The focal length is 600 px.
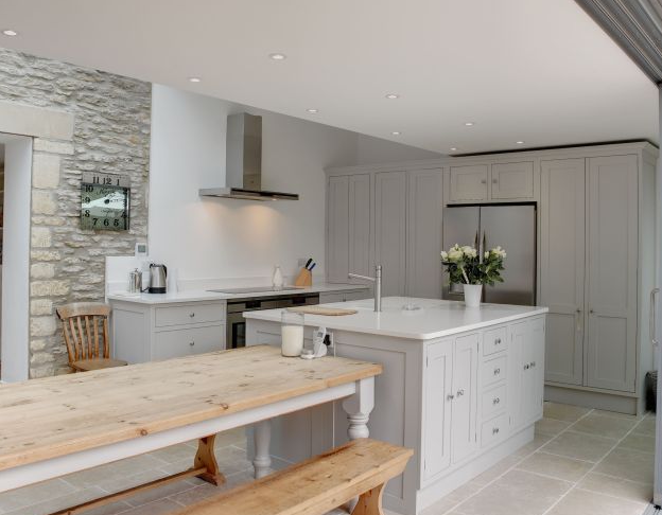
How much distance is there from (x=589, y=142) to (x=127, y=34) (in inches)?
163

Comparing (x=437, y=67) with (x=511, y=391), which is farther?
(x=511, y=391)

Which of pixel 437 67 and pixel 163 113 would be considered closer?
pixel 437 67

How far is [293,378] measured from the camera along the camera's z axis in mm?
2616

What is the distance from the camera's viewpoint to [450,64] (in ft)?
10.3

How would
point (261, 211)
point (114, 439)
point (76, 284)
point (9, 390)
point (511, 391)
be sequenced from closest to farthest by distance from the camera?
point (114, 439) → point (9, 390) → point (511, 391) → point (76, 284) → point (261, 211)

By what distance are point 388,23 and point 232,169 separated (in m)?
3.69

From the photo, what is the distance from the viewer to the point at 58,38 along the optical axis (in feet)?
8.91

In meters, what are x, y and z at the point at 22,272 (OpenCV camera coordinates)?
(-2.53, 0.13, 4.83)

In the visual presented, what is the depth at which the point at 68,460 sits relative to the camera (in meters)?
1.77

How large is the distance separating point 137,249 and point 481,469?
345 centimetres

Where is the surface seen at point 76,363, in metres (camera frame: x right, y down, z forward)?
(-1.95, 0.82, 4.55)

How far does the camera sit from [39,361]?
15.6 feet

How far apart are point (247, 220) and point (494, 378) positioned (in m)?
3.51

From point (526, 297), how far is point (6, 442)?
15.6ft

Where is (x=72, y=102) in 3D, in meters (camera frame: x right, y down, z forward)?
(-2.15, -1.29, 4.89)

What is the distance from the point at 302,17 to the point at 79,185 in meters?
3.21

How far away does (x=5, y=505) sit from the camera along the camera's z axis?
10.1 ft

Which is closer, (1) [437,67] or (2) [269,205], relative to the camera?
(1) [437,67]

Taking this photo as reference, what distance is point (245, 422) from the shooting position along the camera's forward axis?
232cm

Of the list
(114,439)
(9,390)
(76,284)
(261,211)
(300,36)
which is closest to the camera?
(114,439)

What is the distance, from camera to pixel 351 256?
7095 mm

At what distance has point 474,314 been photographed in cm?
397
